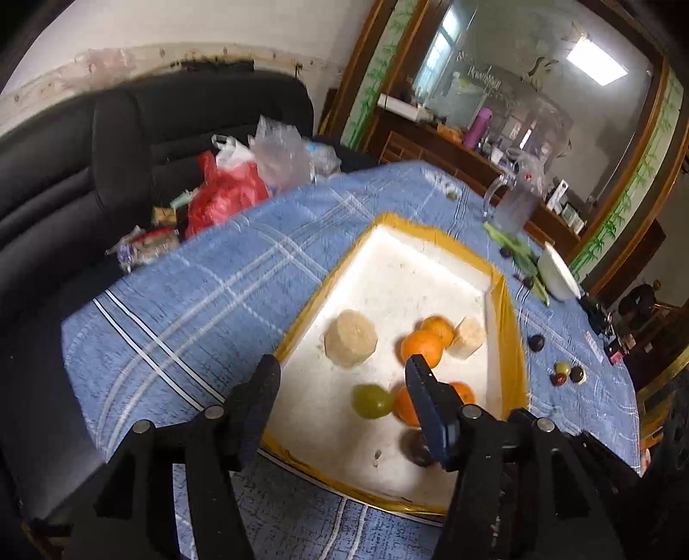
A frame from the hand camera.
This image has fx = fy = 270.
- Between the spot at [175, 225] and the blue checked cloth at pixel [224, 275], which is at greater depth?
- the spot at [175, 225]
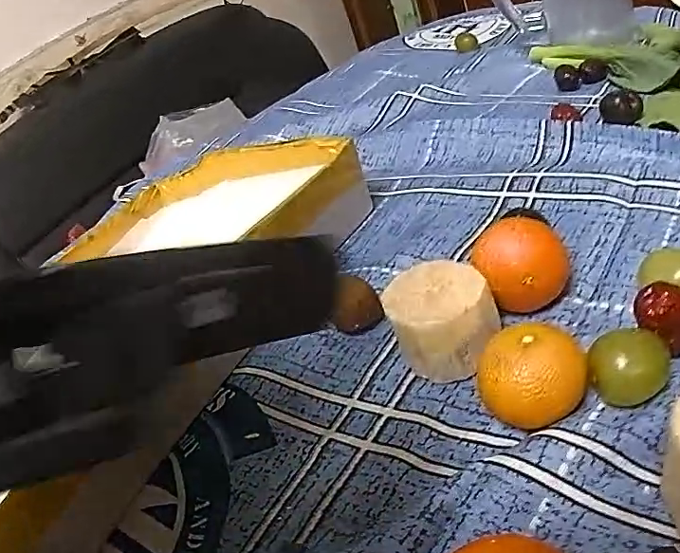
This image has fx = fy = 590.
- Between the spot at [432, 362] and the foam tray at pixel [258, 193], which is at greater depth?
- the foam tray at pixel [258, 193]
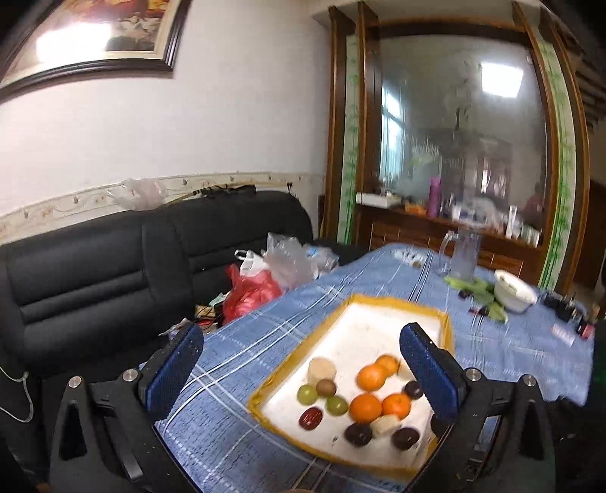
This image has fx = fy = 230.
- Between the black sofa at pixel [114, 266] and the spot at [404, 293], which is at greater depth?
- the black sofa at pixel [114, 266]
